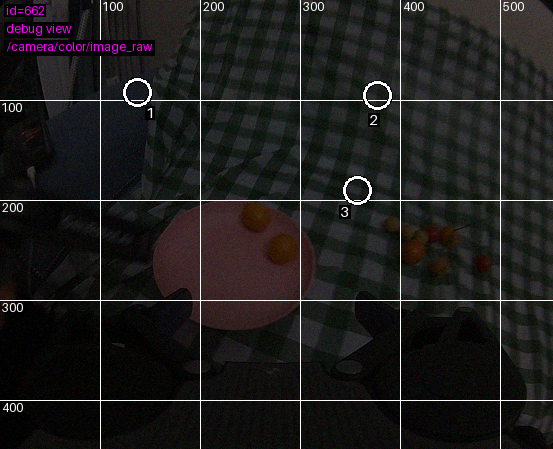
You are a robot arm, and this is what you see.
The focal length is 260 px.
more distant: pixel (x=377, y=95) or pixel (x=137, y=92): pixel (x=377, y=95)
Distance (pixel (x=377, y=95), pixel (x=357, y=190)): 8.9 in
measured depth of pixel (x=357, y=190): 17.9 in
